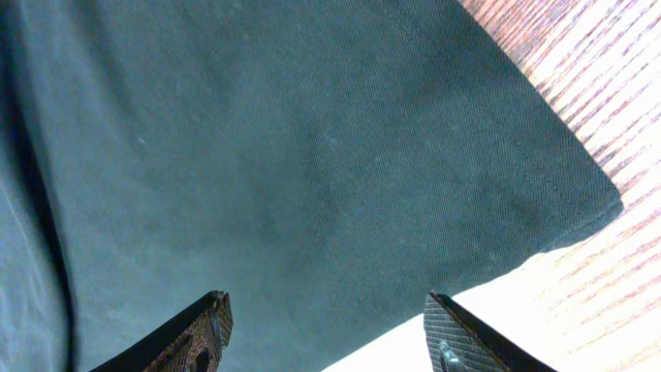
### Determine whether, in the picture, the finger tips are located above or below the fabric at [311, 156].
below

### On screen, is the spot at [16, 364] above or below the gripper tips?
below

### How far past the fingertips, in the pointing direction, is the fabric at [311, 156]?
0.084 meters

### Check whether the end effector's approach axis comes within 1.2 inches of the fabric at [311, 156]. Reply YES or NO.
YES

